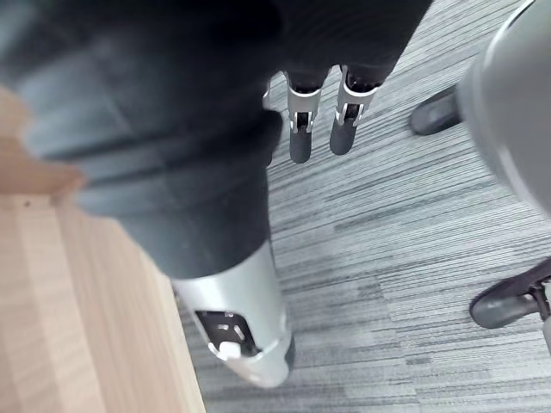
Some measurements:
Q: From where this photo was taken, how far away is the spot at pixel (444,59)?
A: 48.7cm.
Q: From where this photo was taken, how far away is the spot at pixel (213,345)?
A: 6.4cm.
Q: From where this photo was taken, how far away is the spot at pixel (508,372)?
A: 48.2cm.
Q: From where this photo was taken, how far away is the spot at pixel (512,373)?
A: 47.9cm.
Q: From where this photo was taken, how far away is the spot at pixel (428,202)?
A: 51.5cm.
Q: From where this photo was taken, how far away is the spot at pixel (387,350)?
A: 56.6cm.
